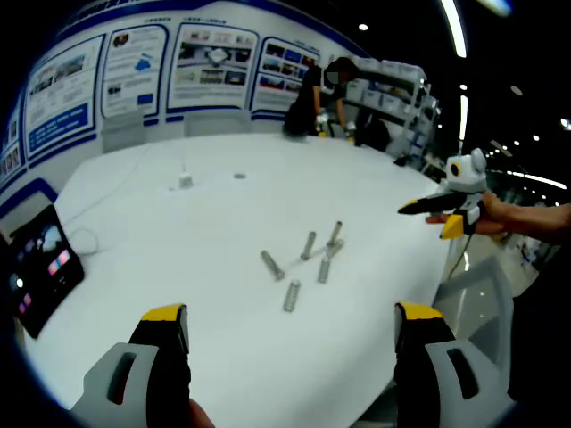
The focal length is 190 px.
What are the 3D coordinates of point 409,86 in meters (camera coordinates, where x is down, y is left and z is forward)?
(-1.721, -1.567, 1.631)

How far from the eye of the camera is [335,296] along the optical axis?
0.275 m

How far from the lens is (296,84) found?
213.6 cm

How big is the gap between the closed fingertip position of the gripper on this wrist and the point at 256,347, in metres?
0.131

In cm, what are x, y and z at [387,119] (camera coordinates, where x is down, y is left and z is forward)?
(-141.0, -140.6, 215.4)

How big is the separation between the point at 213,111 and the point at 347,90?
2332 millimetres

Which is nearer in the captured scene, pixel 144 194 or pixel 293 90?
pixel 144 194

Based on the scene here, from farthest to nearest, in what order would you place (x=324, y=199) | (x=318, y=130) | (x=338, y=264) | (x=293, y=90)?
(x=293, y=90) → (x=318, y=130) → (x=324, y=199) → (x=338, y=264)

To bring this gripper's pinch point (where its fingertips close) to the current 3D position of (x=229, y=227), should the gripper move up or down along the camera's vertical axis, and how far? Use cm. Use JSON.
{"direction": "up", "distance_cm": 4.0}

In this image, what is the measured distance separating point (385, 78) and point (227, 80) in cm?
201.6

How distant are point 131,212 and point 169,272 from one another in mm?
212

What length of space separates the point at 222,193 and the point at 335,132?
150.4 cm

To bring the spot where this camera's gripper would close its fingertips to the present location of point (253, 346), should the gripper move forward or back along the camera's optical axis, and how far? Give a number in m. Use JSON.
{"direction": "forward", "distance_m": 0.075}

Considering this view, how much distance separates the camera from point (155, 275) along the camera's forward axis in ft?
0.760

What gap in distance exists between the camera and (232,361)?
16.8 cm

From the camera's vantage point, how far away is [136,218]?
0.316 metres

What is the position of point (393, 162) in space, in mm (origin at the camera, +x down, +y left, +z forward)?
(-468, -884, 1368)

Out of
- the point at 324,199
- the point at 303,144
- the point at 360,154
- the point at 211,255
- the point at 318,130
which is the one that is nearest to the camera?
the point at 211,255

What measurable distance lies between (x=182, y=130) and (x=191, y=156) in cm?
151.1

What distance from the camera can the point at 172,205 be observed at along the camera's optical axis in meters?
0.377

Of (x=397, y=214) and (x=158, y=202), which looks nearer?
(x=158, y=202)

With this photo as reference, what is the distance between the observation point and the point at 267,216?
1.359 ft

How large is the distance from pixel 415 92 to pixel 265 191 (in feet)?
7.355

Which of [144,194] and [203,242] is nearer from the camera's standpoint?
[203,242]

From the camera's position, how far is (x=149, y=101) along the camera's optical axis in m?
1.233

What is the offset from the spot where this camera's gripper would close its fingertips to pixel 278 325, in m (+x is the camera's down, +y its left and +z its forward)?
(0.082, 0.016, 0.107)

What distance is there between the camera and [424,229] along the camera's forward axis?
1.697ft
